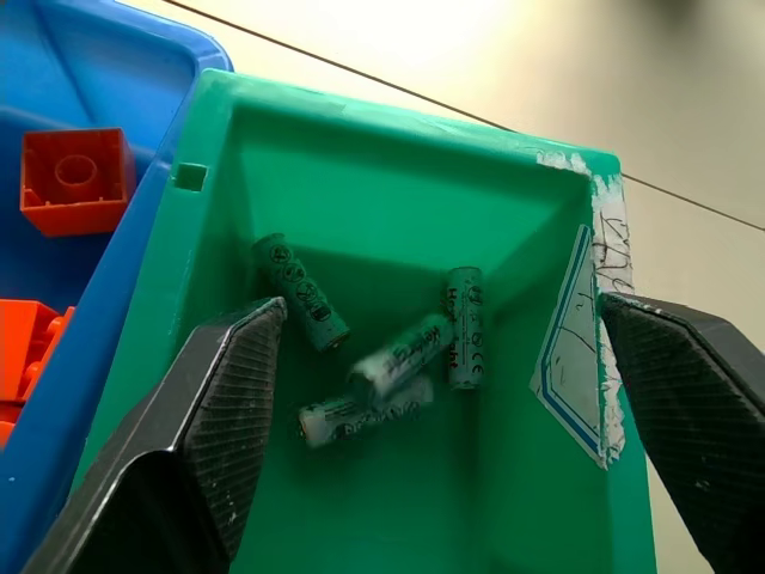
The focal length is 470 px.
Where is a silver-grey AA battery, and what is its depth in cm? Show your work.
Pixel: (325, 328)
Edge pixels: (261, 238), (337, 346)
Apparent size = √((337 − 261)² + (346 − 238)²) = 132 px
Actual size ≈ 5.0 cm
Distance = focal length × actual size / apparent size = 470 × 5.0 / 132 = 17.8 cm
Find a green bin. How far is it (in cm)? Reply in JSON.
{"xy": [378, 250], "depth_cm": 19.4}
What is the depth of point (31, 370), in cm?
12.8
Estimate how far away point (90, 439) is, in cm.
8.5
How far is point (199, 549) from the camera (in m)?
0.061
